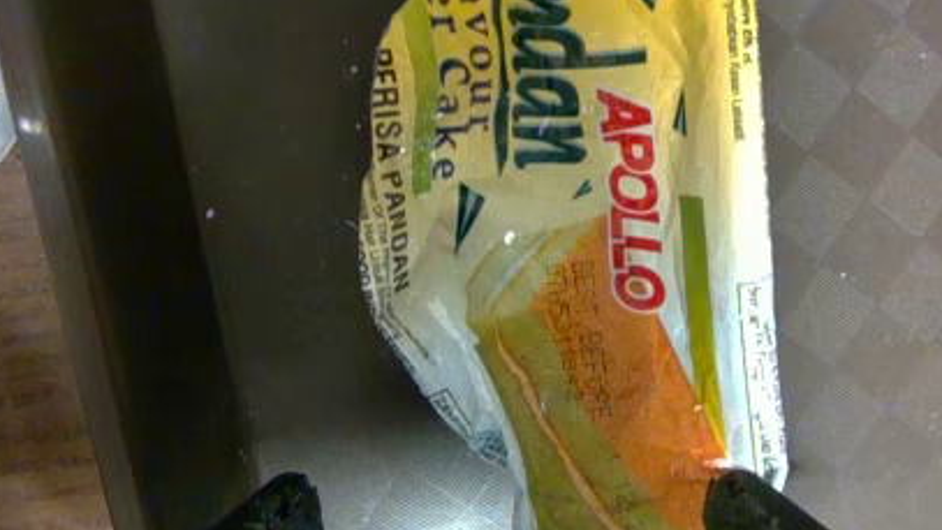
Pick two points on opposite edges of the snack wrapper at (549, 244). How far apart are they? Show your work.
Actual size ≈ 5.3 cm
Opposite edges: (361, 256), (767, 231)
Apparent size = √((767 − 361)² + (256 − 231)²) = 407 px
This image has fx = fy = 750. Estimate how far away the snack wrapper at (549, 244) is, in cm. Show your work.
Depth = focal length × actual size / apparent size = 750 × 5.3 / 407 = 9.8 cm
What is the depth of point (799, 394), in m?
0.122
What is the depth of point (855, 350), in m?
0.123
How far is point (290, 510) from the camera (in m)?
0.083
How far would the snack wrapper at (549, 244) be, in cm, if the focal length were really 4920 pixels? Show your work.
Depth = focal length × actual size / apparent size = 4920 × 5.3 / 407 = 64.1 cm
